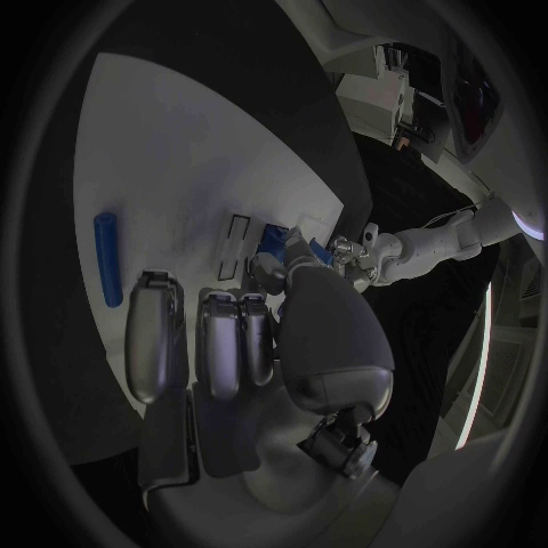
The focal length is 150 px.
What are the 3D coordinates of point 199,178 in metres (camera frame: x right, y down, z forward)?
(-0.051, -0.055, 0.095)

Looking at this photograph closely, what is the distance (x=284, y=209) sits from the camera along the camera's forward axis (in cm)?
17.5

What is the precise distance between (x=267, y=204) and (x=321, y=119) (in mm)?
112

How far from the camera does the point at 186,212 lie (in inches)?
3.96

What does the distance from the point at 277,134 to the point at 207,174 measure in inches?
2.88

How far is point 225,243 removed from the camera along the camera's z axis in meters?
0.139

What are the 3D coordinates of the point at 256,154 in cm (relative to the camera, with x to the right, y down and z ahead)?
(-1.2, -8.2, 11.7)

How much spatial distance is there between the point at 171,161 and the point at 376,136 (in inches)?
65.90

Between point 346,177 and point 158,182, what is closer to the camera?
point 158,182

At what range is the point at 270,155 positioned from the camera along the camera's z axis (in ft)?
0.414

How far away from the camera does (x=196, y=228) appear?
113mm

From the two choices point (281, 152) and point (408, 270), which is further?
point (408, 270)

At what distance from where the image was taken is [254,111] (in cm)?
9.5

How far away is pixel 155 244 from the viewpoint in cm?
9.3

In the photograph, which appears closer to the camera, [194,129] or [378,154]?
[194,129]

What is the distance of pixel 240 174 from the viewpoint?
0.116 m

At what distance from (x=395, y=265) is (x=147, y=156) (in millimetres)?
434

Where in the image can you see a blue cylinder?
(107, 258)
